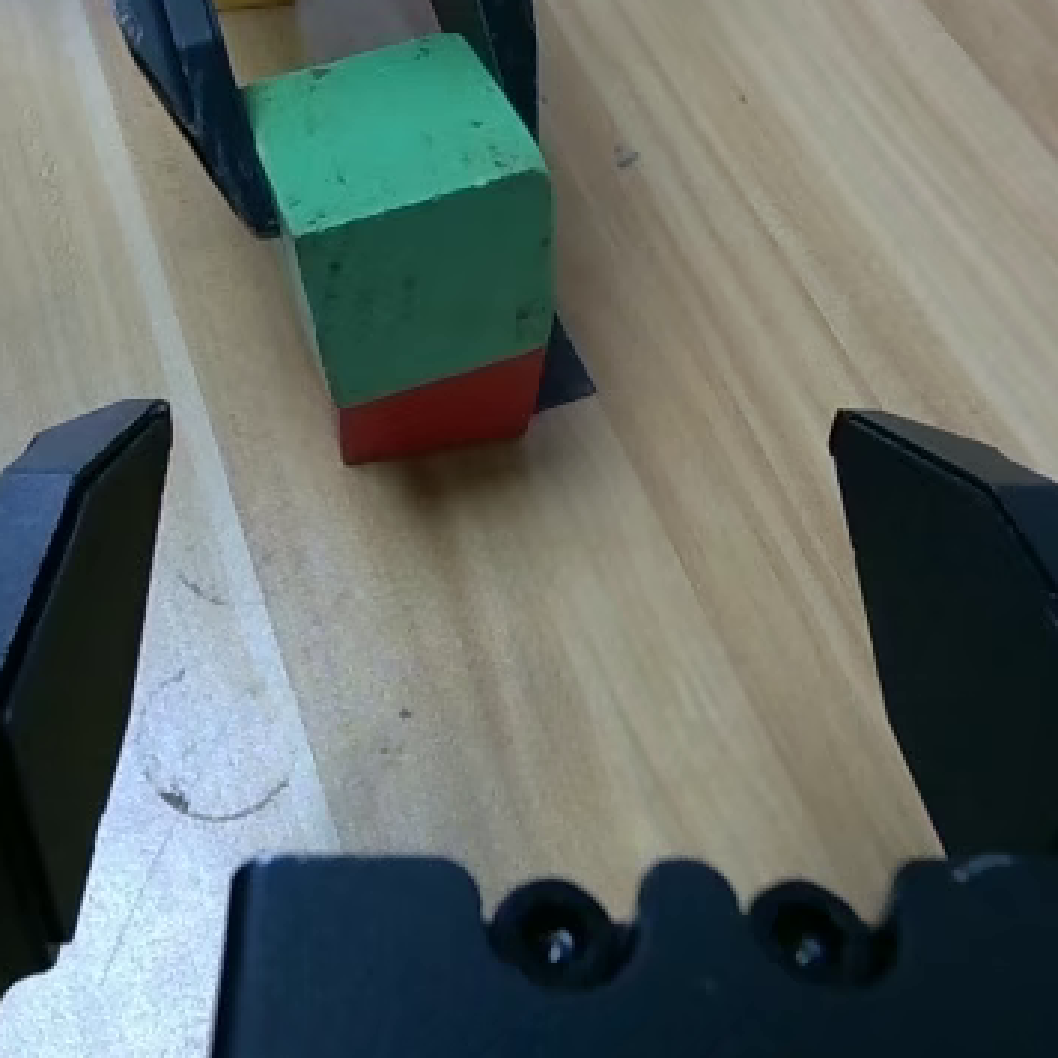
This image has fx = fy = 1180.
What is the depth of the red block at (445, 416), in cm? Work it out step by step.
True span: about 4.1 cm
Opposite edges: (340, 449), (537, 389)
Span in pixels = sqrt((537 - 340)^2 + (449 - 389)^2) = 206 px
Depth = focal length * true span / span in pixels = 1180 * 4.1 / 206 = 23.5 cm
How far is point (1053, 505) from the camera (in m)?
0.098
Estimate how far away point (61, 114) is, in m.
0.294
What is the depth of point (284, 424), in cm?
24.8
